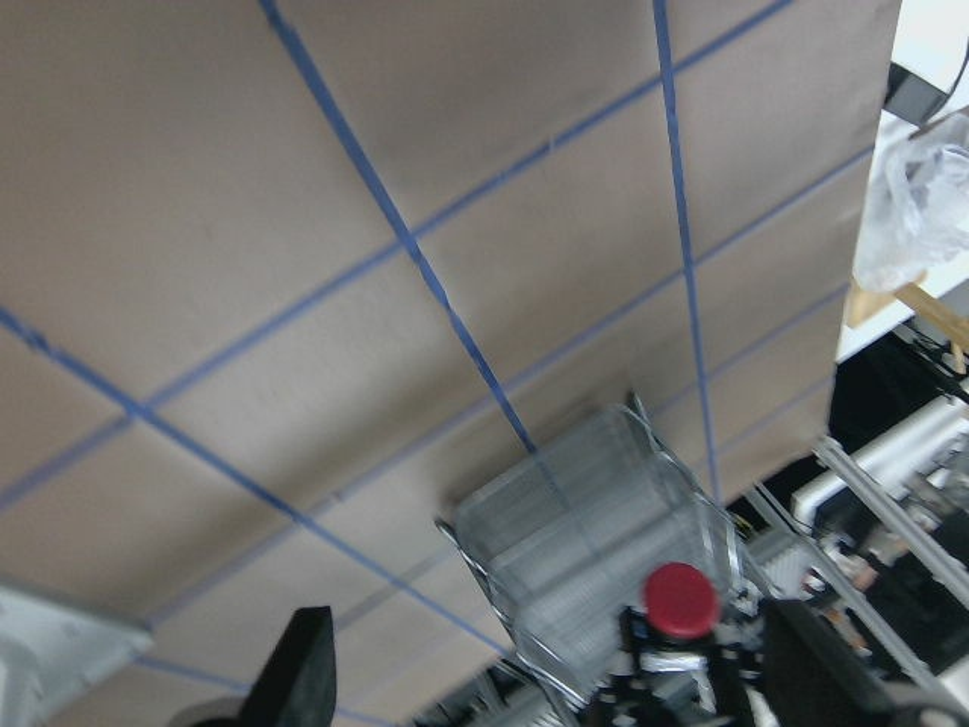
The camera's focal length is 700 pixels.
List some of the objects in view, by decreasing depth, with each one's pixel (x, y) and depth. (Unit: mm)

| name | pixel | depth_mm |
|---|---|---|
| wooden block | [860, 305] | 1119 |
| clear plastic bag | [916, 218] | 902 |

